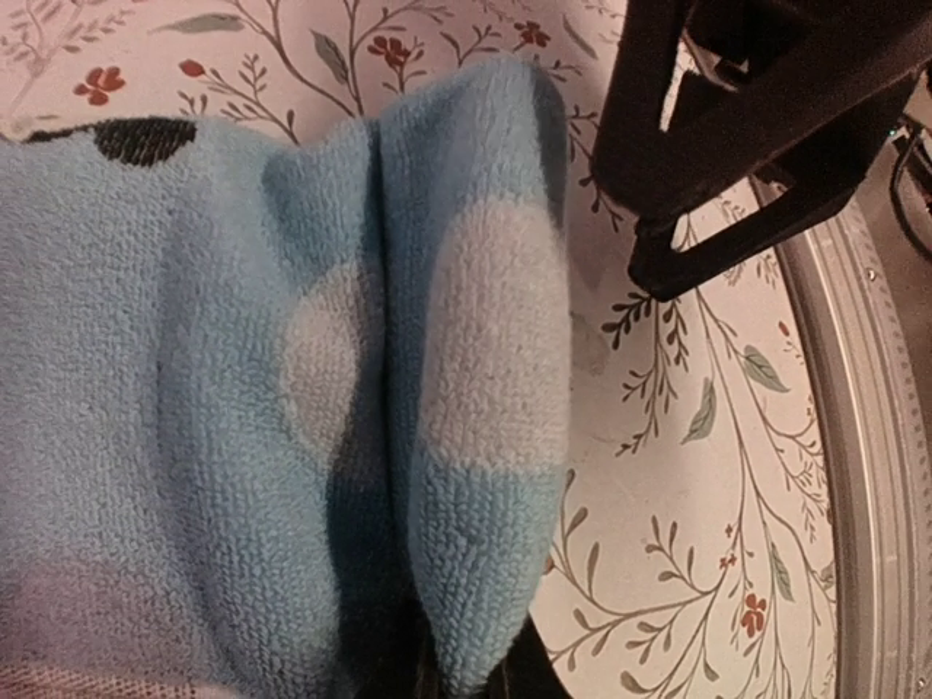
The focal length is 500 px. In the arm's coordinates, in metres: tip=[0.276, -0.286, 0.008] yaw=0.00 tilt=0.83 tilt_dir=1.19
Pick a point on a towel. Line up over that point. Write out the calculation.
Towel: at (286, 357)
Going straight down, the gripper lands at: (444, 584)
Offset right in the image ≈ -0.037 m
Offset up in the image ≈ 0.046 m
Image right, in the arm's axes = (cos(yaw), sin(yaw)) = (cos(0.00), sin(0.00)) = (1.000, 0.000)
Image up, in the arm's axes = (-sin(yaw), cos(yaw)) = (0.000, 1.000)
Move = offset right × image right + offset up × image up = -0.037 × (1.000, 0.000) + 0.046 × (0.000, 1.000) = (-0.037, 0.046) m
Goal = tip + move = (0.276, -0.286) + (-0.037, 0.046) = (0.239, -0.240) m
Distance to move = √((-0.037)² + 0.046²) = 0.059 m
Lined up to begin with (within 0.02 m)? 0.059 ≥ 0.02, so no
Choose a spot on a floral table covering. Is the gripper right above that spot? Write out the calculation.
Floral table covering: at (688, 586)
Going straight down, the gripper lands at: (444, 584)
Offset right in the image ≈ 0.079 m
Offset up in the image ≈ -0.011 m
Image right, in the arm's axes = (cos(yaw), sin(yaw)) = (cos(0.00), sin(0.00)) = (1.000, 0.000)
Image up, in the arm's axes = (-sin(yaw), cos(yaw)) = (0.000, 1.000)
Move = offset right × image right + offset up × image up = 0.079 × (1.000, 0.000) + (-0.011) × (0.000, 1.000) = (0.079, -0.011) m
Goal = tip + move = (0.276, -0.286) + (0.079, -0.011) = (0.355, -0.297) m
Distance to move = √(0.079² + (-0.011)²) = 0.080 m
Lined up (within 0.02 m)? 0.080 ≥ 0.02, so no
